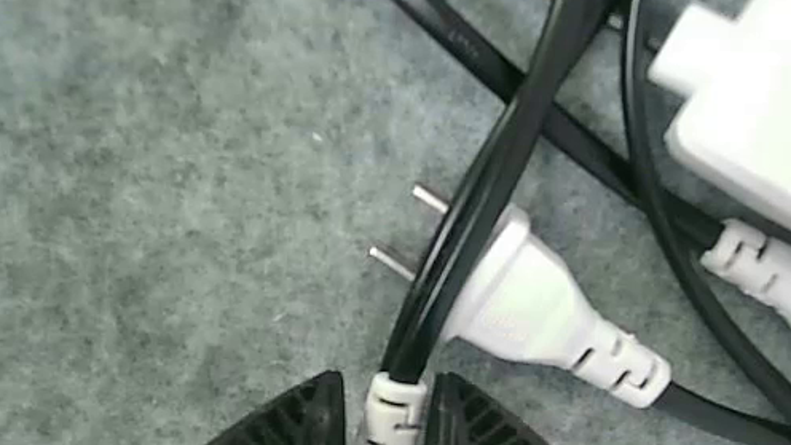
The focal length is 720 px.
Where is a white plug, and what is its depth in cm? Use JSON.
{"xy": [522, 310], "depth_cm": 11.7}
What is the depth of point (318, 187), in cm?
12.7
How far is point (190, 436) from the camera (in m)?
0.139
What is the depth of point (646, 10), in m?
0.108
